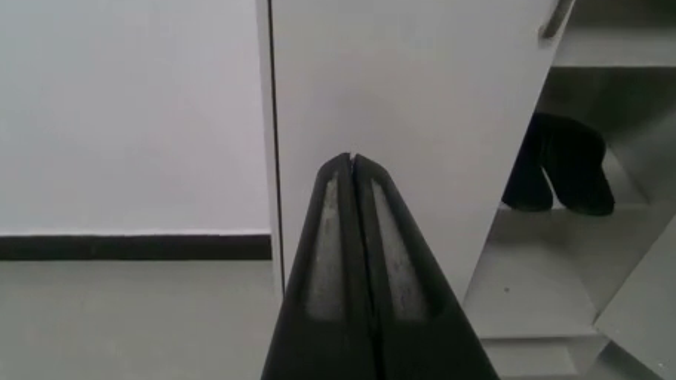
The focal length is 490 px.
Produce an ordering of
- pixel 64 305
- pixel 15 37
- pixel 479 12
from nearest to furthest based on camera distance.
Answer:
pixel 479 12, pixel 15 37, pixel 64 305

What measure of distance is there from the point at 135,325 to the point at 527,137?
29.79 inches

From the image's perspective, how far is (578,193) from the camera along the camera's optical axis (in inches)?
26.35

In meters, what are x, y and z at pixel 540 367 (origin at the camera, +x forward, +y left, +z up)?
(0.870, -0.356, -0.313)

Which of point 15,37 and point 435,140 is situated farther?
point 15,37

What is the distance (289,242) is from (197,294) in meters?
0.465

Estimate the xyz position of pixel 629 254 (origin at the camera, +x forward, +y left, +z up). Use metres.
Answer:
(0.711, -0.416, -0.092)

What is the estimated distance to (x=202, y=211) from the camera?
92.3 centimetres

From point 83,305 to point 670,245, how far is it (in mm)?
968

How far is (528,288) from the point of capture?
2.716ft

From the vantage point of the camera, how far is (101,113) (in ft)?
2.498

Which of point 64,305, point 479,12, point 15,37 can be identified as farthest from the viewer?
point 64,305

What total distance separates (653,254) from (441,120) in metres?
0.384

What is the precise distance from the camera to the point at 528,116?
1.572 ft

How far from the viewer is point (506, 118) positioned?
0.478 metres

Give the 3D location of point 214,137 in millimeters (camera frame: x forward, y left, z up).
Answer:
(806, 209, 89)

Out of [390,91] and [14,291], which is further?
[14,291]

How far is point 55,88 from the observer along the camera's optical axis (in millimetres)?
726

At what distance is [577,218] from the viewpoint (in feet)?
2.780

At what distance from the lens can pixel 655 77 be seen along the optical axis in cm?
66.4

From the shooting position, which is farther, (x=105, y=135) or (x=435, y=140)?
(x=105, y=135)

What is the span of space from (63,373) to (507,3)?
0.884 m

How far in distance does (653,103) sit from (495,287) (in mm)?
358
